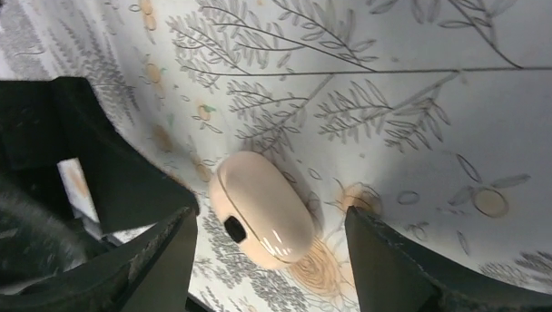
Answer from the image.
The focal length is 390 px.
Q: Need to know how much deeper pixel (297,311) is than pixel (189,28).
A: ~1.7 in
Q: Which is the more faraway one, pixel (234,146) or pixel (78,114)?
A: pixel (78,114)
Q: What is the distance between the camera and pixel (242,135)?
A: ~7.1 in
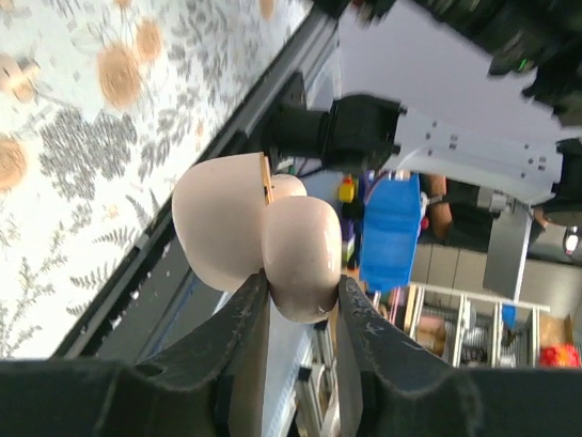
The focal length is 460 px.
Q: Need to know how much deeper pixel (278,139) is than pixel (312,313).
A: ~16.7 in
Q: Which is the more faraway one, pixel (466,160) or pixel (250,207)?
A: pixel (466,160)
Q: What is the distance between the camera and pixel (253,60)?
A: ~20.0 in
